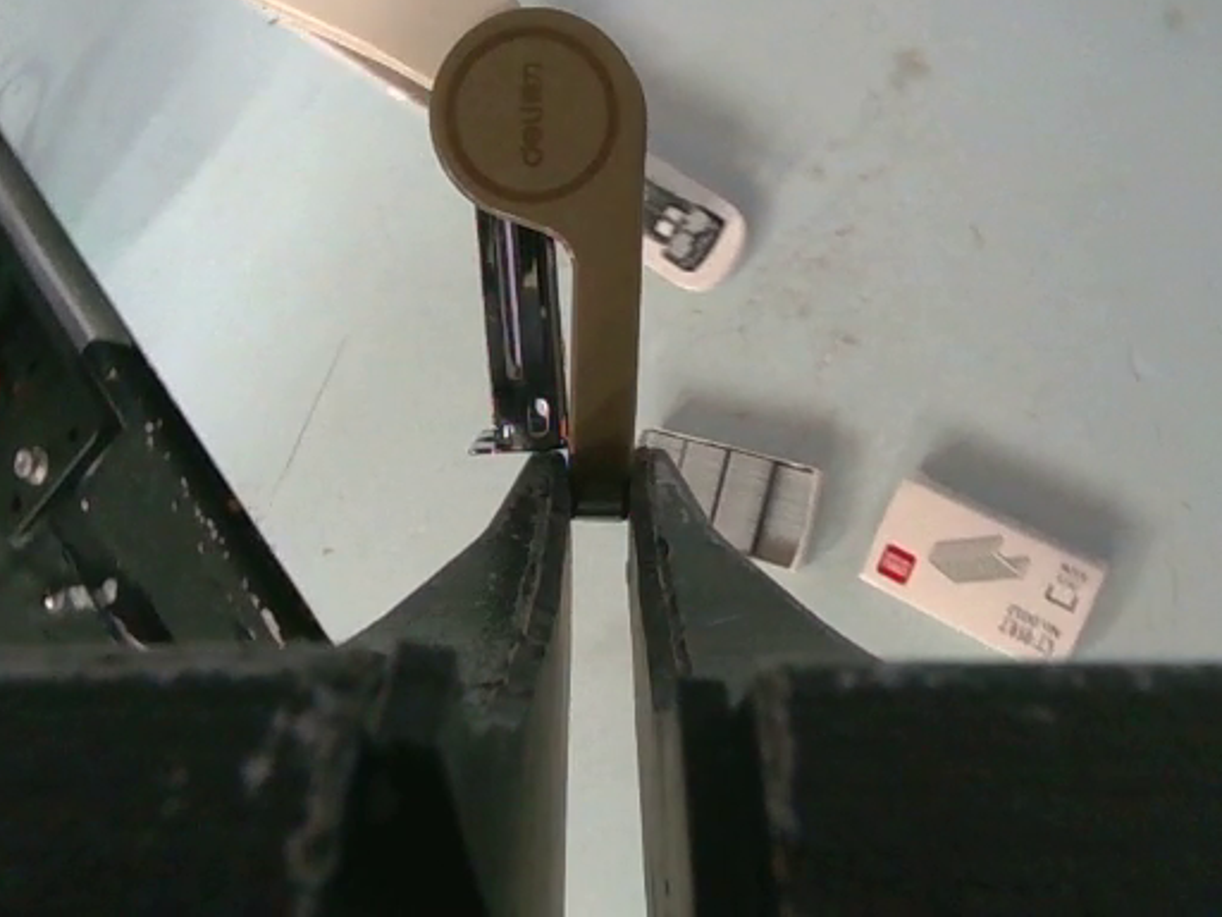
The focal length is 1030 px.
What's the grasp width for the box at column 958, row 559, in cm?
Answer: Somewhere near 3.0 cm.
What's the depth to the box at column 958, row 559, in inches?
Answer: 10.3 in, roughly.
